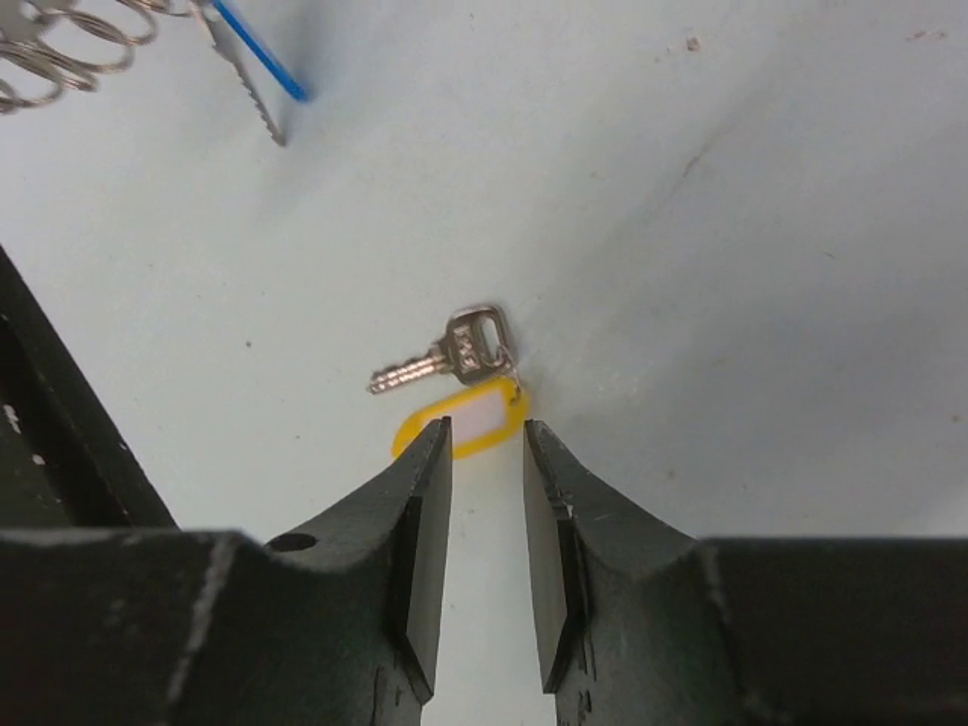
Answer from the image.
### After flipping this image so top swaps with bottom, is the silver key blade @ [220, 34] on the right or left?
Left.

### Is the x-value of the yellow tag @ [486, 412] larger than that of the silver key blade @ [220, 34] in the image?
Yes.

